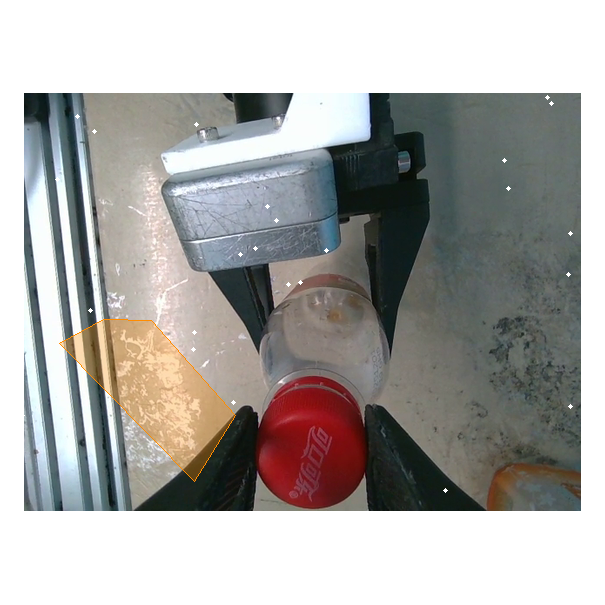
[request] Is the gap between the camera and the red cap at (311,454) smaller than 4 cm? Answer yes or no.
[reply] no
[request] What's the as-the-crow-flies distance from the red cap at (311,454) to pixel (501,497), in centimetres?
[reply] approx. 31.3 cm
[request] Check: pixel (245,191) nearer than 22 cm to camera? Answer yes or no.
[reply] yes
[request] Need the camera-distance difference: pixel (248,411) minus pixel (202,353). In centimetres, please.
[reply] approx. -24.4 cm
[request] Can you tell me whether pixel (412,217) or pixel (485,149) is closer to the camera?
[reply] pixel (412,217)
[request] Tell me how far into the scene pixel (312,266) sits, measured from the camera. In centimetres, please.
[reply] approx. 32.8 cm
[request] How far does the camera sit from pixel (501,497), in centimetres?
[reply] approx. 30.5 cm
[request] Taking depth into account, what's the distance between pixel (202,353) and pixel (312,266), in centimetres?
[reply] approx. 13.5 cm
